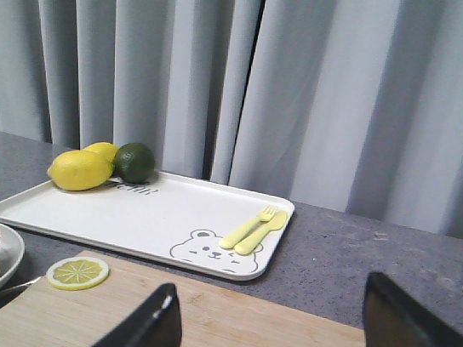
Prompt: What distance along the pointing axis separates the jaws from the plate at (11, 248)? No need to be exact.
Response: Approximately 31 centimetres

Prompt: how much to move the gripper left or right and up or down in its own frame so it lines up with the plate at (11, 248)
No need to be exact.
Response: 28 centimetres left, 14 centimetres down

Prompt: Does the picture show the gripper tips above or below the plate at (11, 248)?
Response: Below

